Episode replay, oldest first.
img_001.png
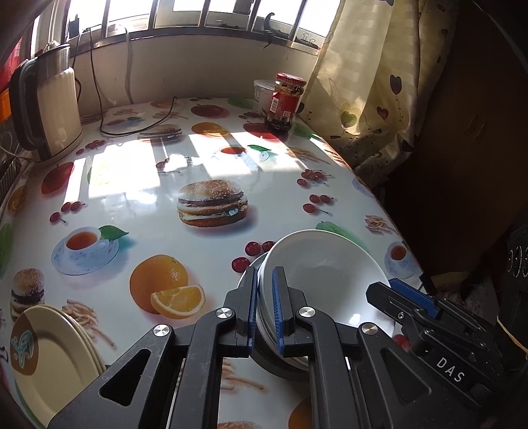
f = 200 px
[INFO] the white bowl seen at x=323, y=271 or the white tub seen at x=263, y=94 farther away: white tub
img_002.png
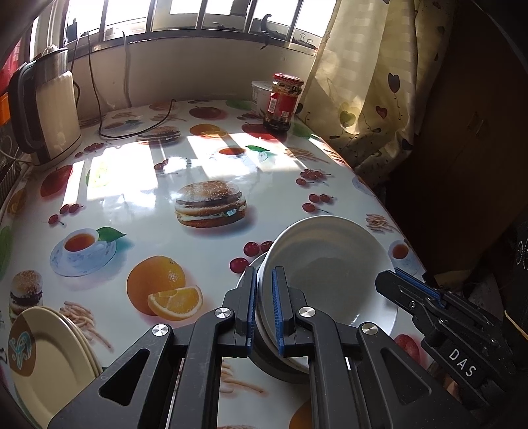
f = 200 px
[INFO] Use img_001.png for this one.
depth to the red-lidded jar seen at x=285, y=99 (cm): 36.9
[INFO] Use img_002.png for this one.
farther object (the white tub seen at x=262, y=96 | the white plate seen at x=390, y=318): white tub
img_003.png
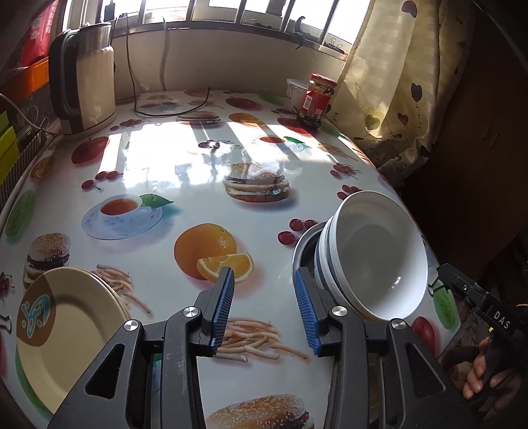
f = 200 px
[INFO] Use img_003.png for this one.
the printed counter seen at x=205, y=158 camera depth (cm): 28.4
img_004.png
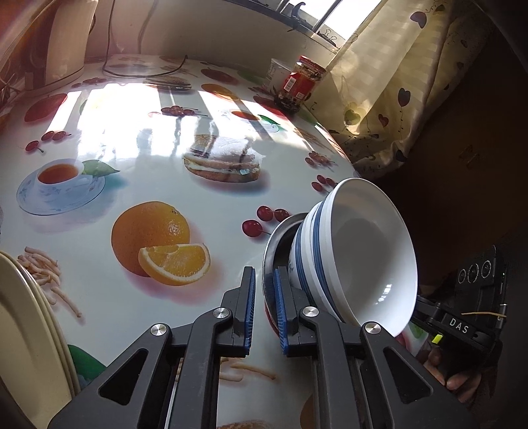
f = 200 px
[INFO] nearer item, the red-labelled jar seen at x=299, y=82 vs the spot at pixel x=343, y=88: red-labelled jar seen at x=299, y=82
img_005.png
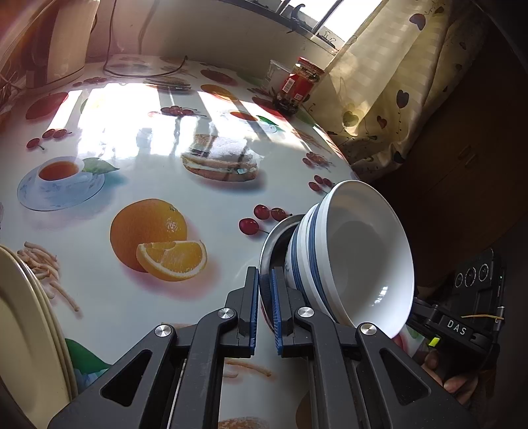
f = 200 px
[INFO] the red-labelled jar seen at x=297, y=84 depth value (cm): 35.1
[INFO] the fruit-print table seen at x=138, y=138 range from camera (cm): 18.1
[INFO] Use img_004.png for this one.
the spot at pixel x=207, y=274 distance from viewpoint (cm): 14.5
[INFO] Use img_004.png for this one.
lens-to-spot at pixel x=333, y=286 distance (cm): 8.7
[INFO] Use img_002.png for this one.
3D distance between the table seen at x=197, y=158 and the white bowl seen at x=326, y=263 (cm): 26.1
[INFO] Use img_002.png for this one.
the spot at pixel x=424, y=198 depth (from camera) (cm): 73.7
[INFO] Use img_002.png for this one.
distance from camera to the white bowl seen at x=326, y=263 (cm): 15.4
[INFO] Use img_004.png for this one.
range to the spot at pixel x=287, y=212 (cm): 22.1
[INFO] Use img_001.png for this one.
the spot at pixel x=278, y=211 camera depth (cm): 27.6
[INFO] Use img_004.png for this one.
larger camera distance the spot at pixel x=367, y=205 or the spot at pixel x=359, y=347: spot at pixel x=367, y=205
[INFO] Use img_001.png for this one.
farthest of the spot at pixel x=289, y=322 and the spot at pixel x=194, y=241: spot at pixel x=194, y=241
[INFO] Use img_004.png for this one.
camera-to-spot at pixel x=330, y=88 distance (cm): 49.4
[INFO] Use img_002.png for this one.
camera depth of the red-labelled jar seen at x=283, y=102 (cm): 37.3
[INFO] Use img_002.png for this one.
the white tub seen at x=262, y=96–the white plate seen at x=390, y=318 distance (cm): 49.3
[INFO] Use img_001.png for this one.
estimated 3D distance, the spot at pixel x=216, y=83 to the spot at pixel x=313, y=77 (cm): 29.0
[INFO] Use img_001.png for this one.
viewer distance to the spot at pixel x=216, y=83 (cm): 49.0
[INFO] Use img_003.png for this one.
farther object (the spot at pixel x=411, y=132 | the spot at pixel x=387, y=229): spot at pixel x=411, y=132
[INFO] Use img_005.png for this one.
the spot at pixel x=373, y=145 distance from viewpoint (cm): 58.7
